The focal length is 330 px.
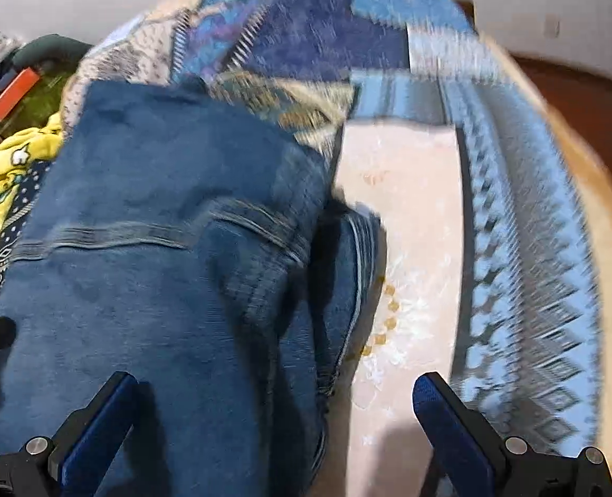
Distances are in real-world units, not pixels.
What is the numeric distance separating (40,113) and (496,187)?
1713mm

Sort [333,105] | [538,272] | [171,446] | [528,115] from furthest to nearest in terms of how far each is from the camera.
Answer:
[333,105] > [528,115] > [538,272] > [171,446]

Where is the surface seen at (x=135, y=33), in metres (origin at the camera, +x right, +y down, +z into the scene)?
(-0.305, -0.425, 0.458)

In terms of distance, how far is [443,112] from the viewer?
0.226m

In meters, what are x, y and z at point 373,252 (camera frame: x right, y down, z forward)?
(0.035, 0.002, 0.168)

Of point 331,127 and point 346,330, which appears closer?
point 346,330

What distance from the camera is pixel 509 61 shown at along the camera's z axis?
30.7 centimetres

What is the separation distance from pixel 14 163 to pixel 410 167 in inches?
24.80

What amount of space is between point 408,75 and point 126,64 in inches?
18.82

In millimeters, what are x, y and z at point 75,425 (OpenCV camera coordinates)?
(-62, 47, 62)

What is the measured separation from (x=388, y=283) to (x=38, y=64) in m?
1.752

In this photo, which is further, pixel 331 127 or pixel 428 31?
pixel 428 31

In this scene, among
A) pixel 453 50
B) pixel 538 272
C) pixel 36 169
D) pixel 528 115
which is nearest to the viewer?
pixel 538 272

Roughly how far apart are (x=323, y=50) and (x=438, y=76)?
149mm

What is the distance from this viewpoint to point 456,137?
0.203m

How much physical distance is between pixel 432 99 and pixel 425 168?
0.098m

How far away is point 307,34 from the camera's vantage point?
0.357m

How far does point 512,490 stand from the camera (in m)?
0.044

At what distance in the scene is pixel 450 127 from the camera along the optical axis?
8.33 inches

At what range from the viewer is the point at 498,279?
140 millimetres

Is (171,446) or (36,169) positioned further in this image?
(36,169)

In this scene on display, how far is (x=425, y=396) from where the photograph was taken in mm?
96

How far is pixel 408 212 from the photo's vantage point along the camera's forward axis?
0.588 ft
